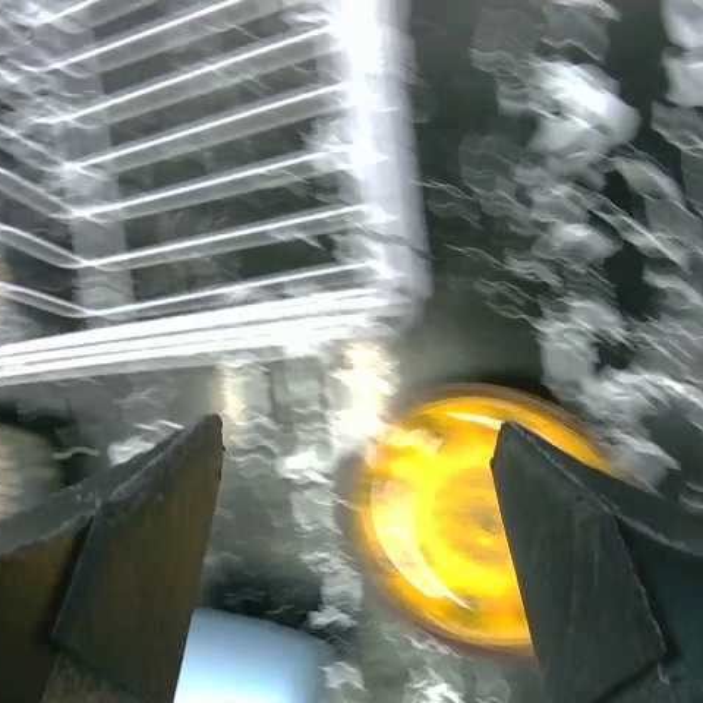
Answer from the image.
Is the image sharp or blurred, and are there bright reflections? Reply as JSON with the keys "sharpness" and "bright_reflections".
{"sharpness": "blurred", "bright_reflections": true}

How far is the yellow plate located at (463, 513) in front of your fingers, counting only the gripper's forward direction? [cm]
5.7

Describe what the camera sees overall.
Two dark gripper fingers reach in from the bottom corners over a dark grey surface with mottled pale patches. A white wire rack fills the upper left, and a shiny round yellow-orange dish sits at the lower right, partly behind a finger. A pale blue object is partly visible at the bottom edge.

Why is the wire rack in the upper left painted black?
The wire rack is white, not black.

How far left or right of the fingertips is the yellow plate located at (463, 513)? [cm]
6.0 to the right

